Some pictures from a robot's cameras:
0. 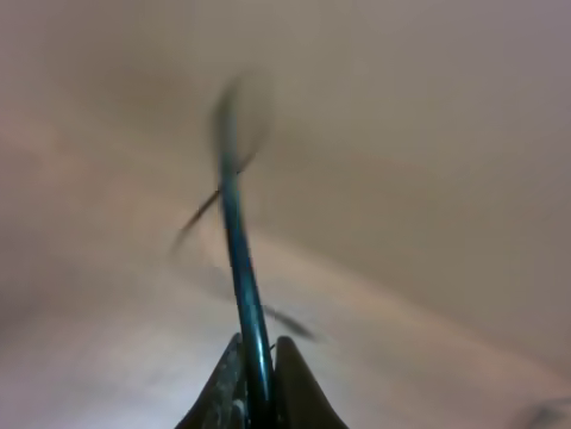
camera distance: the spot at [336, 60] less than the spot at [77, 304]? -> yes
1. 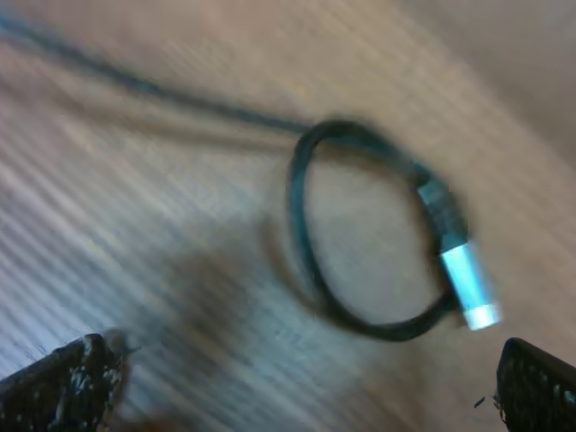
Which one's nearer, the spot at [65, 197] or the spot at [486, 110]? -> spot at [65, 197]
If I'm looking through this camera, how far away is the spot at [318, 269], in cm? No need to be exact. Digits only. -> 13
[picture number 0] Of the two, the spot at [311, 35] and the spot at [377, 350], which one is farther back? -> spot at [377, 350]
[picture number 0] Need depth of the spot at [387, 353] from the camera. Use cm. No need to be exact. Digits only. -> 56
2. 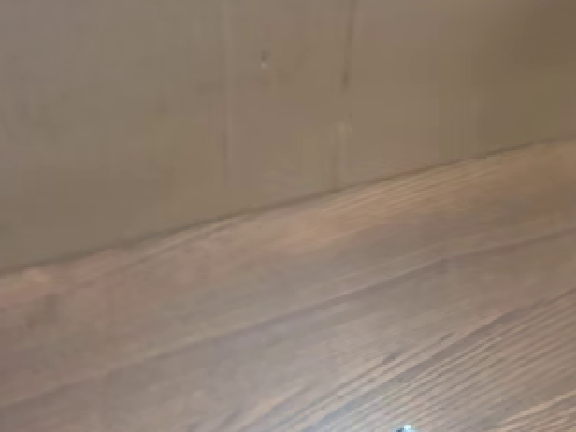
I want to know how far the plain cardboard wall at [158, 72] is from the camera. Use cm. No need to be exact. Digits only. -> 63
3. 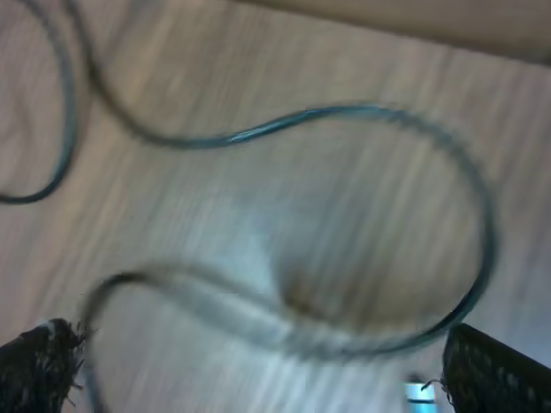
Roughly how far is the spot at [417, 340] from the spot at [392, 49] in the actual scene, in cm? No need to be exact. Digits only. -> 13
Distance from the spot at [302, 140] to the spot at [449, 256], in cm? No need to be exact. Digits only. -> 9
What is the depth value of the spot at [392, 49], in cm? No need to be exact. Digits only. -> 18
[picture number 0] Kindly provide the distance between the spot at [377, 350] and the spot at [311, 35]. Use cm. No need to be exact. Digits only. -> 43
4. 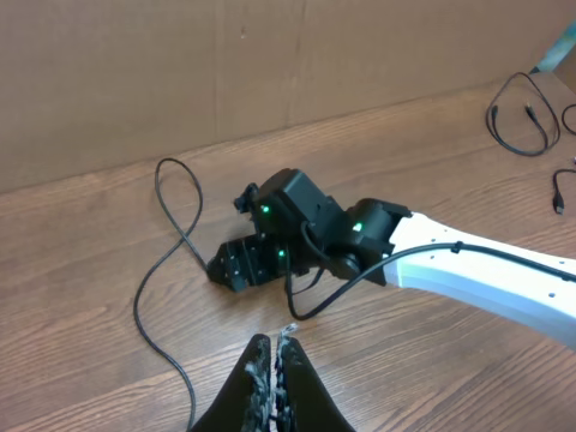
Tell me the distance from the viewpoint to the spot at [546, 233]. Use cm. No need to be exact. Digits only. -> 74
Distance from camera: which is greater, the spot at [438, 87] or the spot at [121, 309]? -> spot at [438, 87]
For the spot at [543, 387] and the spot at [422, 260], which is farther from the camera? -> spot at [543, 387]
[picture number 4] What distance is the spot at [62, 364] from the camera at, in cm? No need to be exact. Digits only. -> 53
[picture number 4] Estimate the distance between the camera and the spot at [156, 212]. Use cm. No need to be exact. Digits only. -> 67
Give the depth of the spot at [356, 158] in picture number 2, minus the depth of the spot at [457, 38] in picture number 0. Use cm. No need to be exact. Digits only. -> 49
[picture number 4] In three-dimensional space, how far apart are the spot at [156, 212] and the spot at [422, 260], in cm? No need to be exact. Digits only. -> 47
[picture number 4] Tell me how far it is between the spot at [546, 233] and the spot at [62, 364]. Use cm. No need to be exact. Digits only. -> 84
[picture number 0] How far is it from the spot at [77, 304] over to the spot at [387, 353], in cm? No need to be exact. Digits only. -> 43
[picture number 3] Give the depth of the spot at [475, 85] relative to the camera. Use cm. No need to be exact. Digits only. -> 17
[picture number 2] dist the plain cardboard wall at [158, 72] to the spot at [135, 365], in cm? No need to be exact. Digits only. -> 31
